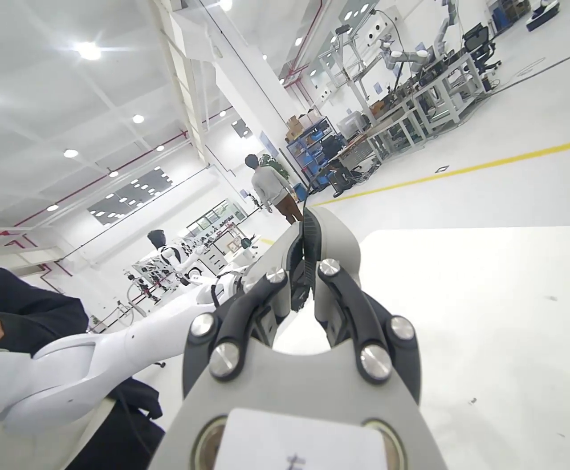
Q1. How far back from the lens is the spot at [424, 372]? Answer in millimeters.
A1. 339 mm or so.

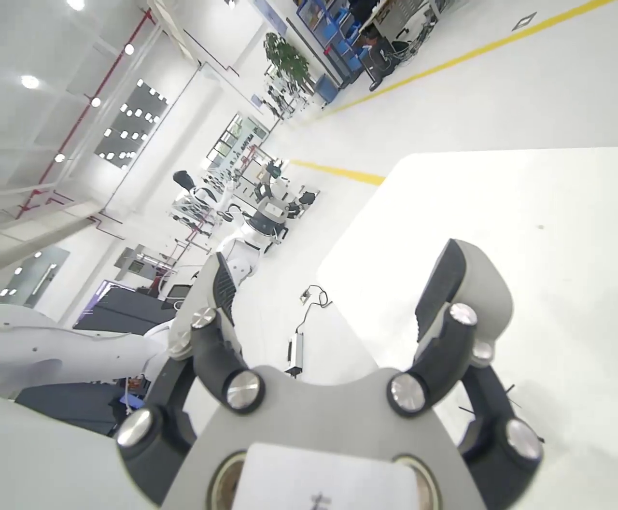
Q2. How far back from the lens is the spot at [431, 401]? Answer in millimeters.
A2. 59 mm or so.

